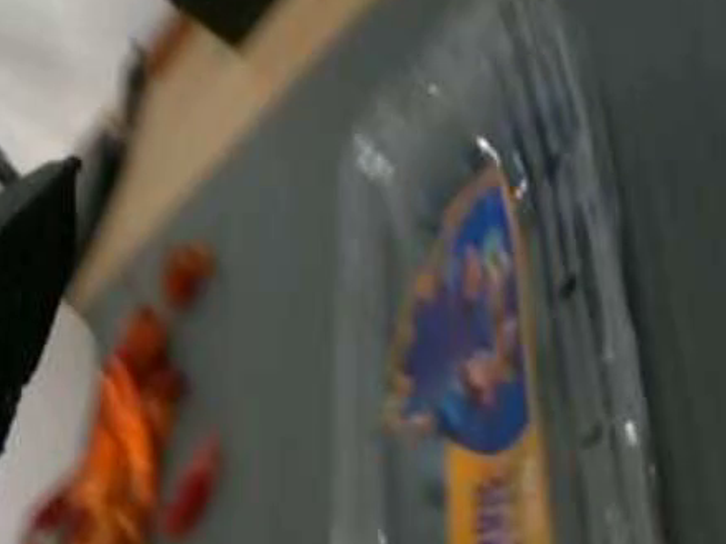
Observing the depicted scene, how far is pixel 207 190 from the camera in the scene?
22.93 inches

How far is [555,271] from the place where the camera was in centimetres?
27.4

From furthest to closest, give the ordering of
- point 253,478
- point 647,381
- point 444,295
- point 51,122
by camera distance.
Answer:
point 51,122 → point 253,478 → point 444,295 → point 647,381

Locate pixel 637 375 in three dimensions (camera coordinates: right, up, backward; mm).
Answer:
(78, -22, -234)

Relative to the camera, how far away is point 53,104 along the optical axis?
894 mm

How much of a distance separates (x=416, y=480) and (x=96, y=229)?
0.56m

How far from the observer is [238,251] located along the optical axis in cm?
49.7

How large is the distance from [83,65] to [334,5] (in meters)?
0.44

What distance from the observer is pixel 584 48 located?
11.91 inches

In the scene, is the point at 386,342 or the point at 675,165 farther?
the point at 386,342

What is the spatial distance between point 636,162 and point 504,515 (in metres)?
0.10

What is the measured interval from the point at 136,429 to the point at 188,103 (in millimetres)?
304

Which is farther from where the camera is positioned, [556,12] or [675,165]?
[556,12]

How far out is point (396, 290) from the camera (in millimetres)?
344

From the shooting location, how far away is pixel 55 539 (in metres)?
0.48

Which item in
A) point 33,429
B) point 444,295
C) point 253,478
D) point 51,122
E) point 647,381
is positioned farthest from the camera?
point 51,122

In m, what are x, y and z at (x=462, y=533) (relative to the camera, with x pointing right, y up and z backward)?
(0.031, -0.062, -0.265)

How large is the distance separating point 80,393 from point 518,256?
0.38 metres

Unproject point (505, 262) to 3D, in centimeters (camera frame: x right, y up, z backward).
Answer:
(5.1, 0.3, -29.4)

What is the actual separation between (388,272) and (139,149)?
48.4 centimetres

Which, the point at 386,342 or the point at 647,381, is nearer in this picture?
the point at 647,381

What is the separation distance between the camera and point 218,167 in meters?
0.58

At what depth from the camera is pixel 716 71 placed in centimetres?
24.8
